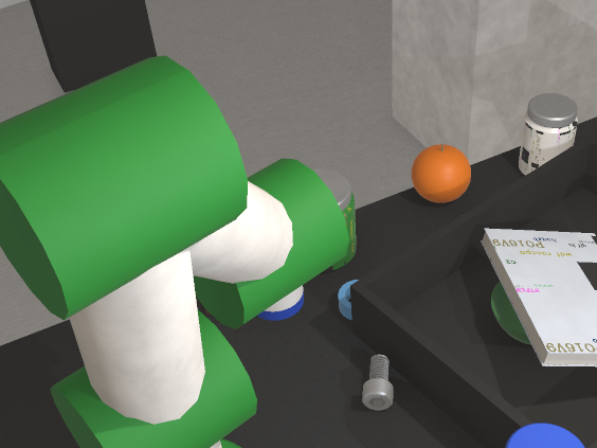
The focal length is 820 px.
How far back is pixel (421, 72) relative to the jar located at (546, 129), as seen by the camera, in centimetres?
124.8

In terms of distance to the camera, which is greater: pixel (506, 378) or pixel (518, 219)?
pixel (518, 219)

Is pixel (579, 160) more than 50 centimeters from where the picture was taken? (Y/N)
Y

Is the book located at (575, 301) less than 40 centimeters out from the lens? (Y/N)
N

